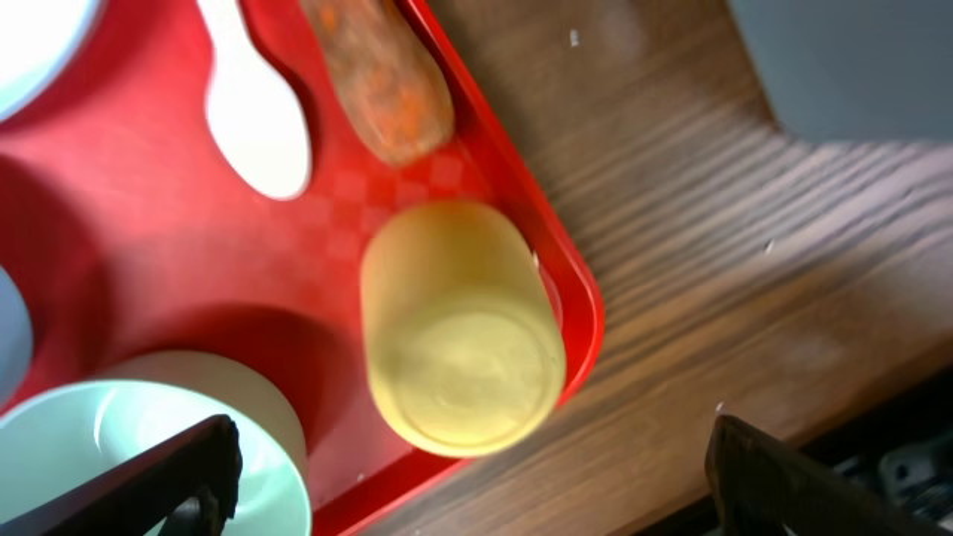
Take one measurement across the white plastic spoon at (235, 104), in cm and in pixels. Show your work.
Actual size ≈ 3.2 cm
Edge pixels: (207, 121), (282, 78)
Size in the image = sqrt((282 - 207)^2 + (121 - 78)^2) = 86 px
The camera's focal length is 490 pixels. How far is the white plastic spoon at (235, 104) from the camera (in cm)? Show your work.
Depth = focal length * actual size / size in the image = 490 * 3.2 / 86 = 18.2 cm
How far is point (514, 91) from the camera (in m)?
0.195
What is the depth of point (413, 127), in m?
0.159
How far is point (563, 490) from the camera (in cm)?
26.3
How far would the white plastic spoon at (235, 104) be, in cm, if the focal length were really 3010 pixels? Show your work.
Depth = focal length * actual size / size in the image = 3010 * 3.2 / 86 = 112.0 cm
